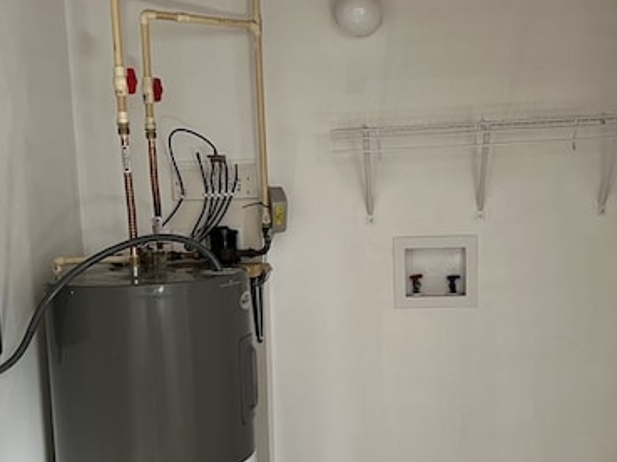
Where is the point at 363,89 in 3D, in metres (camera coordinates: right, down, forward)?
(0.18, -0.45, 2.37)

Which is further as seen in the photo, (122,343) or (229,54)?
(229,54)

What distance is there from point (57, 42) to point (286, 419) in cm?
140

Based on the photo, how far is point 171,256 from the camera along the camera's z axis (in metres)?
2.17

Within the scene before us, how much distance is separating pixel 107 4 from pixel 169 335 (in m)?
1.18

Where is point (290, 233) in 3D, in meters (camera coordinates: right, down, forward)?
(-0.06, 0.01, 2.41)

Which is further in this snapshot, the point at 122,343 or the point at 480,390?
the point at 480,390

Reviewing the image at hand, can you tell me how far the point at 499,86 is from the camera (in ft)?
7.62

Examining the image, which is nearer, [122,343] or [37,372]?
[122,343]

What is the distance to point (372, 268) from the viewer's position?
2399mm

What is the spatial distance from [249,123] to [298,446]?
1084 millimetres

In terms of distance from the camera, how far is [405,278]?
7.85 feet

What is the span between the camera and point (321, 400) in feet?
8.00

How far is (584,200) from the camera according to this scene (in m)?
2.31

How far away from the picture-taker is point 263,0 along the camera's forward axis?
2377 millimetres

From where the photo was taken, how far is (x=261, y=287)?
2.29 meters

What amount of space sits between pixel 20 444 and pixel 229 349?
652 mm

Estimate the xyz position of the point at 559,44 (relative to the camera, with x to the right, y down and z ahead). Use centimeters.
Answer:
(78, -58, 230)

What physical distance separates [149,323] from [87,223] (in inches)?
31.1

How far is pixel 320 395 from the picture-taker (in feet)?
8.00

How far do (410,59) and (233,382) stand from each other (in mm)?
1159
